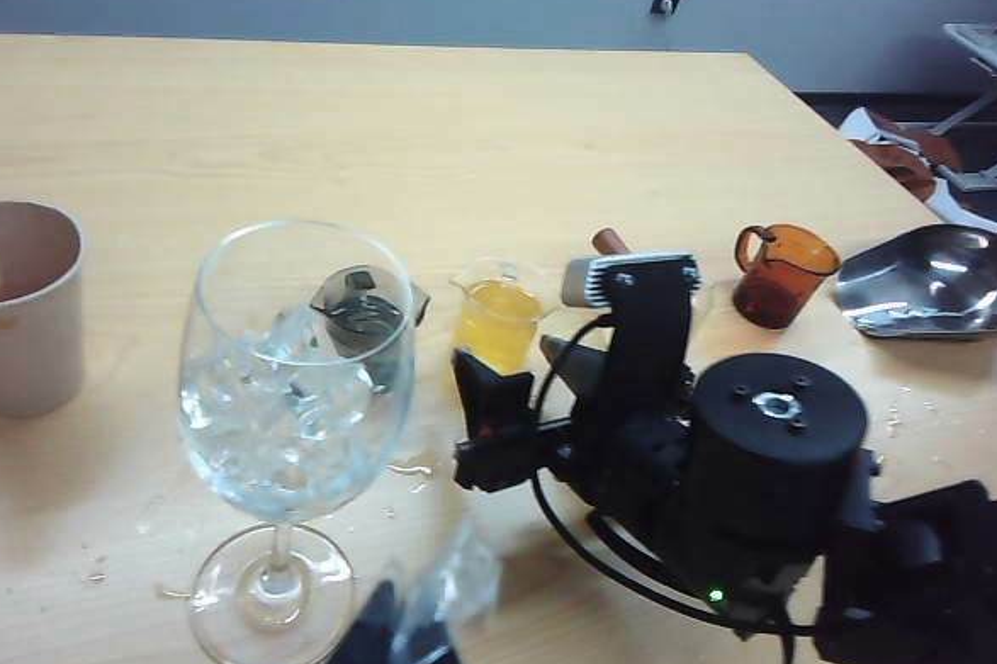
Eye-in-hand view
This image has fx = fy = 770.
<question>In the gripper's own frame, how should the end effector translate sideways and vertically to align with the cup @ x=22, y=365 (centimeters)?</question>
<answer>Left: 21.1 cm, down: 12.7 cm.</answer>
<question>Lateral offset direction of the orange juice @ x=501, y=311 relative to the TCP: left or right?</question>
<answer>Right.</answer>
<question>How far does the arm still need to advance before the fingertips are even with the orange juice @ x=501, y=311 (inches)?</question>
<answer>14.2 in.</answer>
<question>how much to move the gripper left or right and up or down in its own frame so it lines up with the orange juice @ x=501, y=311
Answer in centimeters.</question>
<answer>Right: 2.2 cm, down: 16.1 cm.</answer>
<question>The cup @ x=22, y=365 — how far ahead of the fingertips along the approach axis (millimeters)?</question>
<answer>245 mm.</answer>
